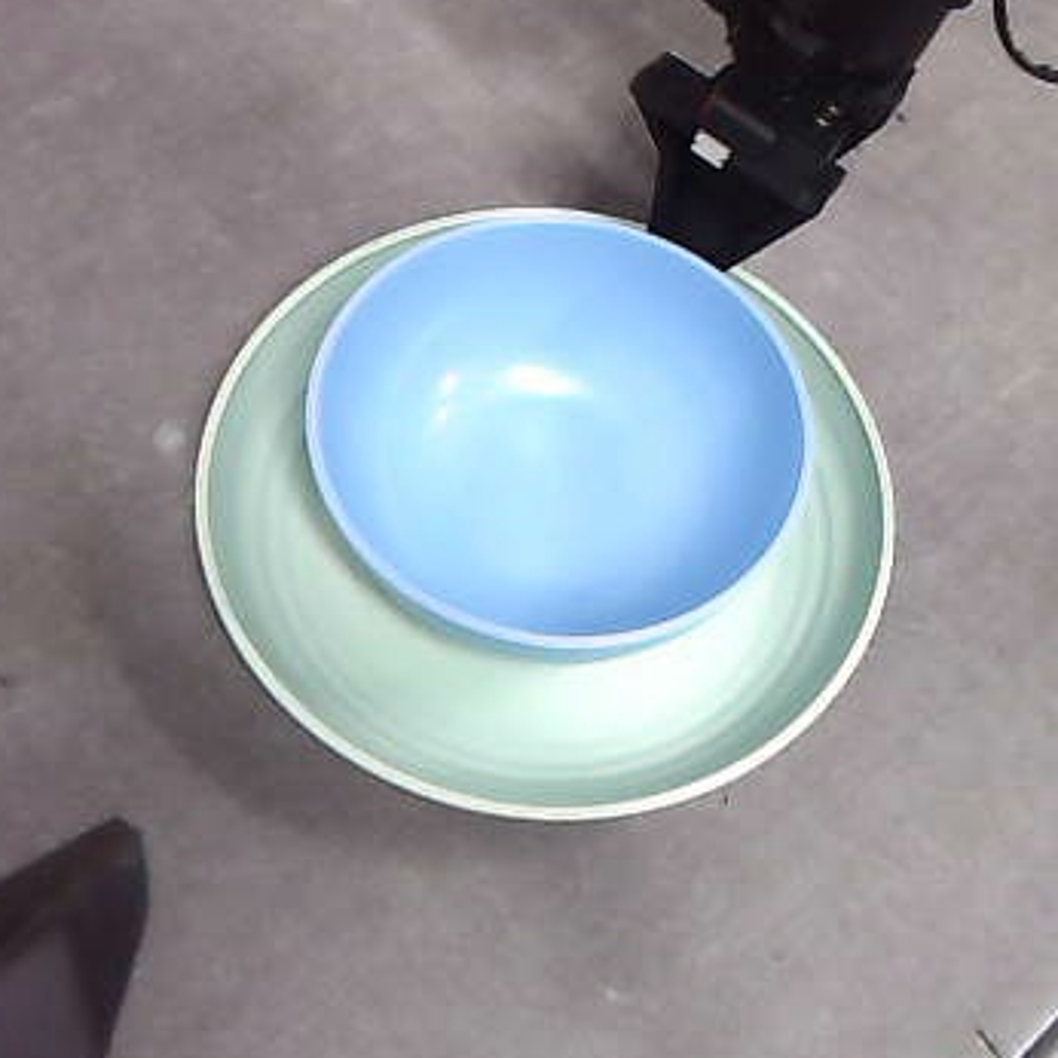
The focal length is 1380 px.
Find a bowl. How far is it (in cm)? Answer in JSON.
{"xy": [554, 426], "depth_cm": 42.8}
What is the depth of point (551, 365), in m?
0.434
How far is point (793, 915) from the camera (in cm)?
37.7
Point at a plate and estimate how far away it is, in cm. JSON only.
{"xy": [585, 735], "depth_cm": 37.3}
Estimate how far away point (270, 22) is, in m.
0.499
